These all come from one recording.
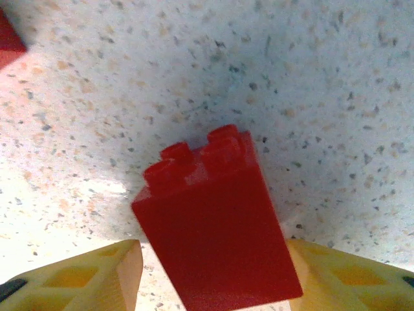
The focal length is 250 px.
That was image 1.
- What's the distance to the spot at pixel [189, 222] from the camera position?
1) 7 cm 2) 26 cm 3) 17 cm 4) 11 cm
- 1
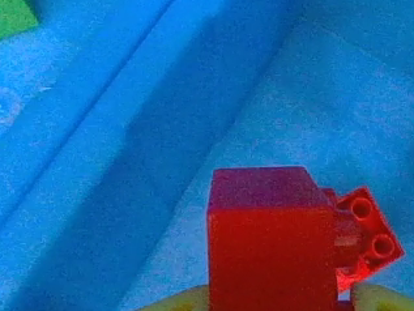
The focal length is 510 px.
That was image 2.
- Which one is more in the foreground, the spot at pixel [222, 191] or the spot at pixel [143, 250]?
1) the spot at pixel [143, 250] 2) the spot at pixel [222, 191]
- 2
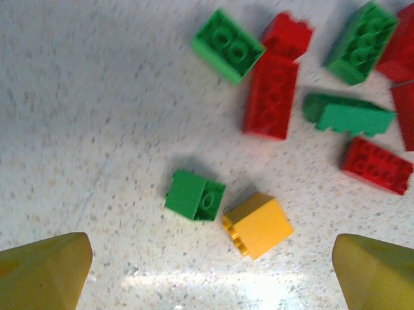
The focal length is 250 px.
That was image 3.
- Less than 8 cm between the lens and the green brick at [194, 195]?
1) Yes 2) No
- 2
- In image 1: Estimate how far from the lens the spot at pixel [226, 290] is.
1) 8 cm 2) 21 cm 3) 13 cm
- 1
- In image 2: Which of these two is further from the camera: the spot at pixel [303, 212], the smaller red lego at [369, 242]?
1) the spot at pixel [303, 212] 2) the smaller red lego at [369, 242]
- 2
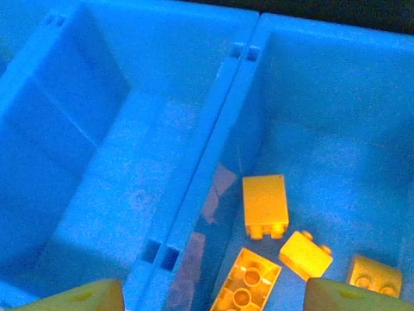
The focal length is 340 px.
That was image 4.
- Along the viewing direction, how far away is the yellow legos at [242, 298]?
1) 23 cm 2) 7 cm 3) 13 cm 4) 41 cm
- 1
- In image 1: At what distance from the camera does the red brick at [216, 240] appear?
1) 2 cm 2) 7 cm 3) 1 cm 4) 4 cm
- 2
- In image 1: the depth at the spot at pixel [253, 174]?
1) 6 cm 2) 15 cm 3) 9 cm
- 1
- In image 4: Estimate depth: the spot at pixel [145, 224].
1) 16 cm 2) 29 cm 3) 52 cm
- 2
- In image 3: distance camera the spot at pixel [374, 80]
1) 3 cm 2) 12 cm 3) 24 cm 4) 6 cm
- 3
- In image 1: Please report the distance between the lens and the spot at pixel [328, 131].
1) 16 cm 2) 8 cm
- 2
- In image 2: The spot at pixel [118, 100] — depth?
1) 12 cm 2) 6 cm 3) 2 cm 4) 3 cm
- 1
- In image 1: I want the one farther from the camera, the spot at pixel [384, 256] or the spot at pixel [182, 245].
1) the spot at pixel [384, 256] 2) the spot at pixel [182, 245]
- 1
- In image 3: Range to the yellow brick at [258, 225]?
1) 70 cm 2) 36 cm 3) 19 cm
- 3
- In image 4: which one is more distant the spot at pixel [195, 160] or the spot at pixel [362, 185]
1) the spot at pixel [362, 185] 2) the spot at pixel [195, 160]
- 1
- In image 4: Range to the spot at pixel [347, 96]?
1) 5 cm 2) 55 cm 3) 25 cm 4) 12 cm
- 3
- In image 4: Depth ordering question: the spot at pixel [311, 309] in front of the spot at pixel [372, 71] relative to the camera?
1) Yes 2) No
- 1
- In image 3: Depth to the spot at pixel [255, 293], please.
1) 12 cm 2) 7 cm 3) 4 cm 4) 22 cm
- 4
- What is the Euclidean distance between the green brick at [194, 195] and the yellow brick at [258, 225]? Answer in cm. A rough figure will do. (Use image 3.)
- 5 cm
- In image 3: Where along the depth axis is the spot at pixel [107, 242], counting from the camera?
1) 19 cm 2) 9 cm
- 1
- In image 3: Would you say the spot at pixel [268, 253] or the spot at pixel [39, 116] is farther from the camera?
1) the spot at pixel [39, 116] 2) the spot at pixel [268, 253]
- 2
